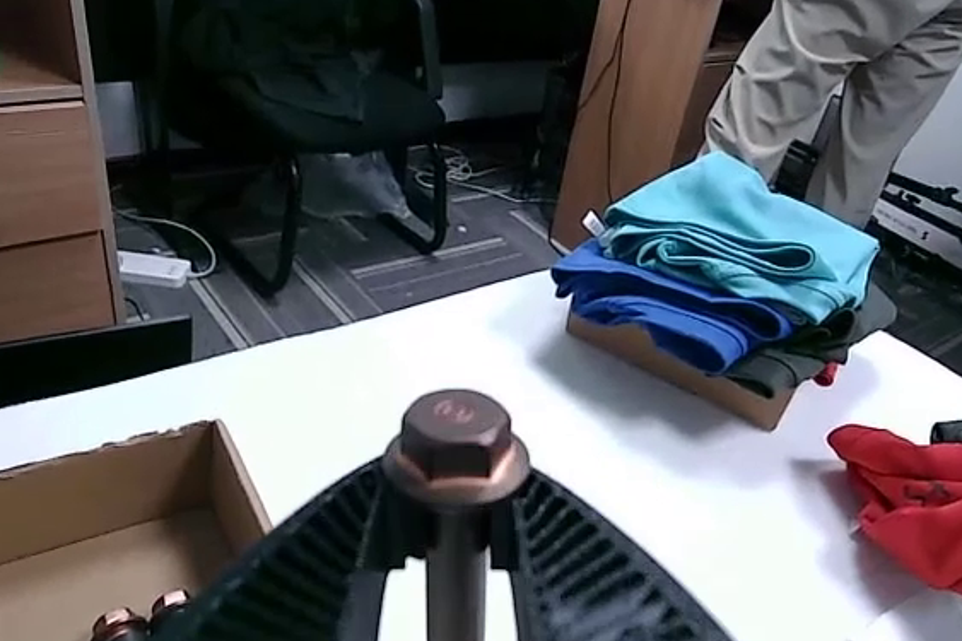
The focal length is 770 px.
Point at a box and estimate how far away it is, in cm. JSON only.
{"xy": [626, 342], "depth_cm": 47.3}
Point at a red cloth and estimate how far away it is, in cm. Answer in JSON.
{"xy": [954, 508], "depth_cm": 35.2}
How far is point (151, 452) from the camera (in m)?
0.31
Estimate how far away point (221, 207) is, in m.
1.52
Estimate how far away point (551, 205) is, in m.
1.83
